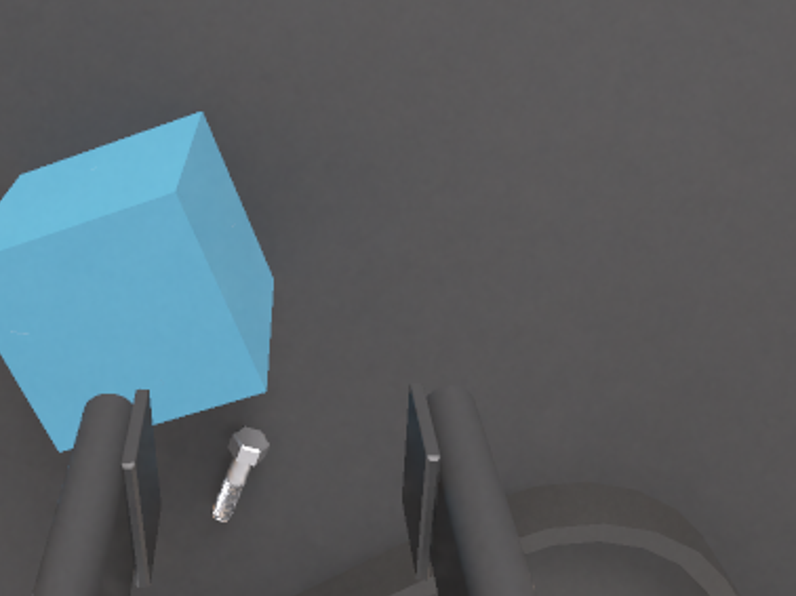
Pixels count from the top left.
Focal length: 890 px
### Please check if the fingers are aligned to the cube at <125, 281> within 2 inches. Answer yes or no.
yes

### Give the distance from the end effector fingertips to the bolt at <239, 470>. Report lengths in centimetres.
approximately 9.2 centimetres

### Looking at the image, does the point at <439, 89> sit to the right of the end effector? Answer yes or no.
yes

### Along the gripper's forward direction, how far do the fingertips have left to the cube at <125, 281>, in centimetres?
approximately 3.4 centimetres

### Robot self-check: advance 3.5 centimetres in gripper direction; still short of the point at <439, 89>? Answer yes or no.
yes

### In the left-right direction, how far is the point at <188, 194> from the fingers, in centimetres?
left: 1.5 centimetres

